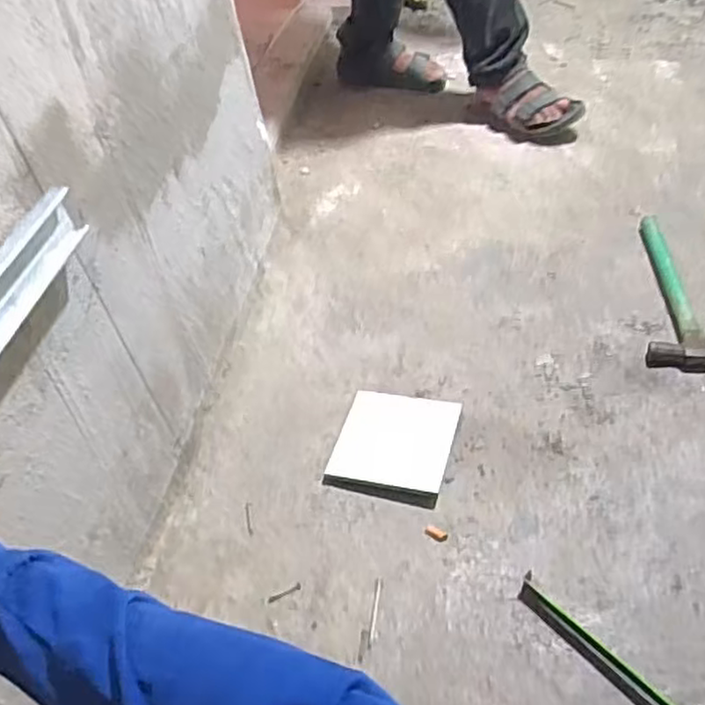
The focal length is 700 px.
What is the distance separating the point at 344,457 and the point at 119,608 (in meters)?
0.588

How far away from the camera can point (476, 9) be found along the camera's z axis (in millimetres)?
1398

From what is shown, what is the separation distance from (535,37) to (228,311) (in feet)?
4.240

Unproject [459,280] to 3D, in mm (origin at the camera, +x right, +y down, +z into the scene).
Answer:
(181, -122, 1186)

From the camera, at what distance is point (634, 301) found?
3.729ft

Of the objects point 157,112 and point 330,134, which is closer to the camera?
point 157,112

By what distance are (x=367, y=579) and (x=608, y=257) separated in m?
0.733

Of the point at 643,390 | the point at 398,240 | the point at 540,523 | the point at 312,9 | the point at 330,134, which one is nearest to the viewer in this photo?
the point at 540,523

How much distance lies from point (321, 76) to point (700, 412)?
1.312 metres

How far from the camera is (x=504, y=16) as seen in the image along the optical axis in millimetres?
1431

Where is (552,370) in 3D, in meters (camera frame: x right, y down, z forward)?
(0.292, 0.026, 1.020)

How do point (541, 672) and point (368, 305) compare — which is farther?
point (368, 305)

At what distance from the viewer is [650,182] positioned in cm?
136.8

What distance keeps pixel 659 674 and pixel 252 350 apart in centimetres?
70.4

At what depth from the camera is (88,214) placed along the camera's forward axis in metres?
0.718

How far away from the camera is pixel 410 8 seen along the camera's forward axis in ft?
6.759

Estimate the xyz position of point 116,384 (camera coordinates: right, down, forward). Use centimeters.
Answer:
(-26.6, 3.6, 78.6)

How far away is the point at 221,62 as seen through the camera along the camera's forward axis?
1036 millimetres

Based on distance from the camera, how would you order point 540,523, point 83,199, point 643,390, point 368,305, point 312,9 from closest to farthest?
point 83,199, point 540,523, point 643,390, point 368,305, point 312,9

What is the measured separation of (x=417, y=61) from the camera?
5.576 ft

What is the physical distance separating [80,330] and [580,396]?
26.06 inches

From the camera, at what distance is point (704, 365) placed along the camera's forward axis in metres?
1.005

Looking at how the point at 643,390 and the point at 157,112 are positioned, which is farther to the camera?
the point at 643,390
